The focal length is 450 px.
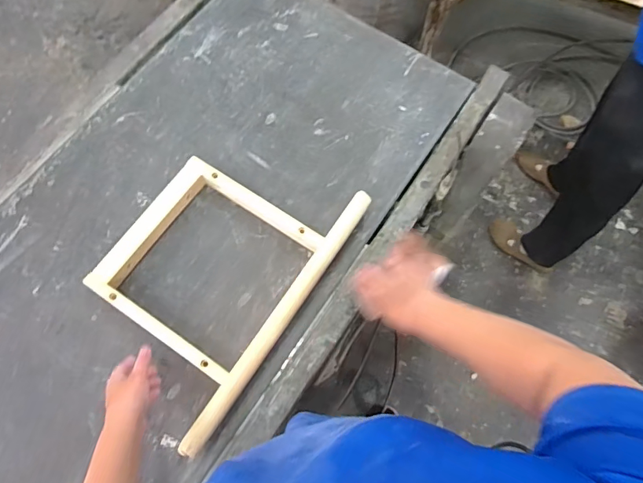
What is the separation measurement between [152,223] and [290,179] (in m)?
0.264

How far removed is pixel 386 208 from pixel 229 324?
358 millimetres

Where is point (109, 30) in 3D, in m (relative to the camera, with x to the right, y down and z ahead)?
(-0.888, -0.882, 1.890)

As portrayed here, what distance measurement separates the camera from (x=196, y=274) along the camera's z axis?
0.821 metres

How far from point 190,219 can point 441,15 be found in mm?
1081

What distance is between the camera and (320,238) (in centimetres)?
77.6

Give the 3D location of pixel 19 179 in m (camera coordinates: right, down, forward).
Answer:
(-0.581, -0.119, 0.871)

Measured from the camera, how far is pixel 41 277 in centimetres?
80.7

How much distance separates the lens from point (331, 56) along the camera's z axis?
0.970 metres

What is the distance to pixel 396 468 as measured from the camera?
0.821 feet

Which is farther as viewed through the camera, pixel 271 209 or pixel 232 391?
pixel 271 209

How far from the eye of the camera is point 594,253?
1.569 meters

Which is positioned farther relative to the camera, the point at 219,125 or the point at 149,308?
the point at 219,125

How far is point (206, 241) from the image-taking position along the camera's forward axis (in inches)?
32.99

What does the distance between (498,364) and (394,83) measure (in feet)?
2.195

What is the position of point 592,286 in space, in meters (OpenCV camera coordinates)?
(0.930, 0.154, 1.546)

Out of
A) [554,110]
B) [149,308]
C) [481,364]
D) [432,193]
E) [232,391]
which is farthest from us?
[554,110]

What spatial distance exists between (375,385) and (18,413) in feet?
3.018

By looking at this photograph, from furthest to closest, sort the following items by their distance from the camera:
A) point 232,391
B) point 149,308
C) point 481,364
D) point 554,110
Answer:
point 554,110 > point 149,308 > point 232,391 > point 481,364

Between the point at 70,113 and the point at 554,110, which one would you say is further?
the point at 554,110

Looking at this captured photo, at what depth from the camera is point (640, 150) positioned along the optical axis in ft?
3.120

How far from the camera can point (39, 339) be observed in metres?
0.777

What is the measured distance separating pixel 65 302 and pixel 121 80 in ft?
1.540
